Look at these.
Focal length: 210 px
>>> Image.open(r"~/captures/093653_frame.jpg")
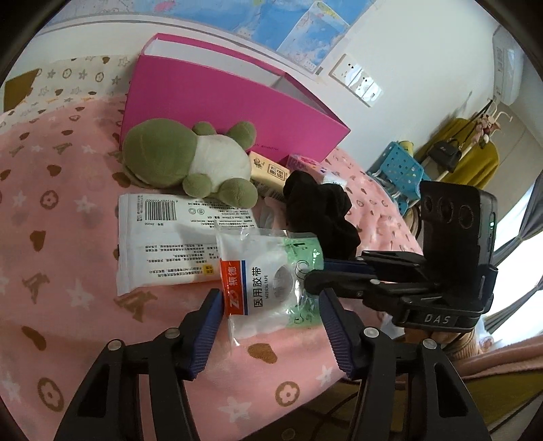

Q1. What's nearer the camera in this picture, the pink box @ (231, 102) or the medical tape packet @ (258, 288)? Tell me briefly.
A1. The nearer one is the medical tape packet.

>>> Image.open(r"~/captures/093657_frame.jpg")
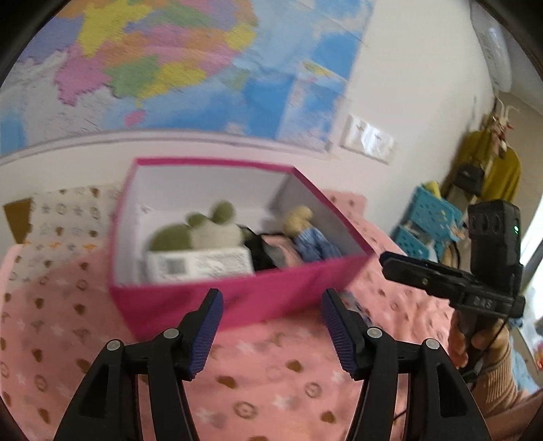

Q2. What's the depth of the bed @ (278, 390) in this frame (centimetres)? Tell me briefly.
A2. The camera is 17.3cm from the bed @ (278, 390).

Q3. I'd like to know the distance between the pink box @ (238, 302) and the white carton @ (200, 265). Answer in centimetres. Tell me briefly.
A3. 6.3cm or so.

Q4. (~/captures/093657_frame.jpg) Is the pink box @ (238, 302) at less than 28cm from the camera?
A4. yep

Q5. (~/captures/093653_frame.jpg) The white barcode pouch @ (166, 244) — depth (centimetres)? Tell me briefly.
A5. Depth: 12.6cm.

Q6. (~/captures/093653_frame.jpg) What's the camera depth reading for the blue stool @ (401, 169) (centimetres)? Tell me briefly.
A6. It's about 79.5cm away.

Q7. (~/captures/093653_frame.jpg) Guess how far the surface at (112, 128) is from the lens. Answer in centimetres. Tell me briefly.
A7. 16.4cm from the camera.

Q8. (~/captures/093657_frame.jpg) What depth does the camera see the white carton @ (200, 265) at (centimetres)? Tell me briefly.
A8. Close to 21.1cm.

